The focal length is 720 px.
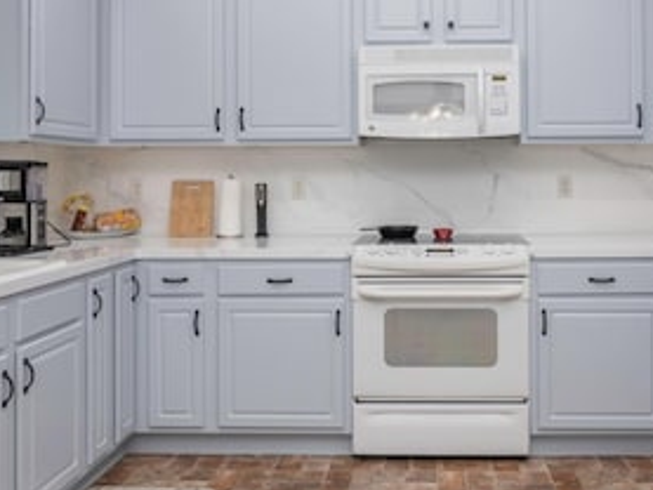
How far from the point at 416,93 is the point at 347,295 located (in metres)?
1.00

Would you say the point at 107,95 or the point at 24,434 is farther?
the point at 107,95

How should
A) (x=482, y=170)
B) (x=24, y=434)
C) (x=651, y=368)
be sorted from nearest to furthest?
(x=24, y=434)
(x=651, y=368)
(x=482, y=170)

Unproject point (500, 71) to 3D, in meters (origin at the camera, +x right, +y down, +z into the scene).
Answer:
(0.83, -0.82, 3.26)

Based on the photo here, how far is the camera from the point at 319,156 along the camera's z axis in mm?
3839

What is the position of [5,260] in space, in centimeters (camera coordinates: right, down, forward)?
(-119, 4, 296)

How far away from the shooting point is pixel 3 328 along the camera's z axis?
8.00ft

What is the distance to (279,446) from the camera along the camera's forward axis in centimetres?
344

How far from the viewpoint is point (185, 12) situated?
140 inches

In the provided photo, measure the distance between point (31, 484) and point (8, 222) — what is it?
108cm

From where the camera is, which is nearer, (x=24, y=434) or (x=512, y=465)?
(x=24, y=434)

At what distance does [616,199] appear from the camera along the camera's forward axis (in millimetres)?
3623

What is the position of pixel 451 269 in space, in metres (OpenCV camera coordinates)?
(0.55, 0.10, 3.11)

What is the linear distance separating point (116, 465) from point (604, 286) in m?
2.26

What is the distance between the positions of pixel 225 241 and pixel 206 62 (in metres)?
0.88

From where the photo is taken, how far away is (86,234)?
3.80 metres

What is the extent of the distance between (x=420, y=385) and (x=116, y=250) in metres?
1.44

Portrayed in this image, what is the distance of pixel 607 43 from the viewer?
3.24 metres

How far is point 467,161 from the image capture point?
12.2ft

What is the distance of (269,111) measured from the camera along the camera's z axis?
3.54 metres

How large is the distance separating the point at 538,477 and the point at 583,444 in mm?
330

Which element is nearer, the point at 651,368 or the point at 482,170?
the point at 651,368

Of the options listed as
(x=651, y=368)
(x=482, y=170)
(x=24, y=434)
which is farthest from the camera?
(x=482, y=170)
